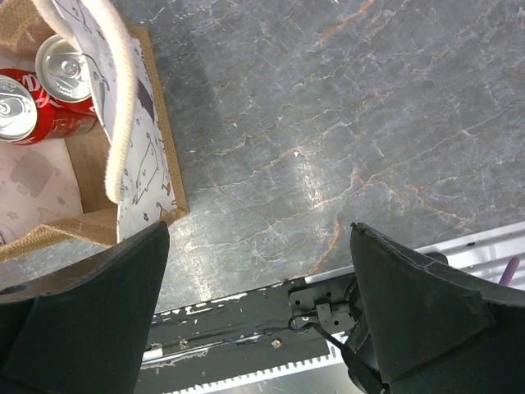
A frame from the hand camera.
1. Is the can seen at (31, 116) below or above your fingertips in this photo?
Above
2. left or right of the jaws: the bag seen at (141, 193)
Left
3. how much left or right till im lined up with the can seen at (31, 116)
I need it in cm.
19.2 cm to the left
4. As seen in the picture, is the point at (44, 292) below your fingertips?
Yes
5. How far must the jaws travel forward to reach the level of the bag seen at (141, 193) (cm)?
9.7 cm
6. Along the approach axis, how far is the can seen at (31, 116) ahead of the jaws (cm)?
14.1 cm
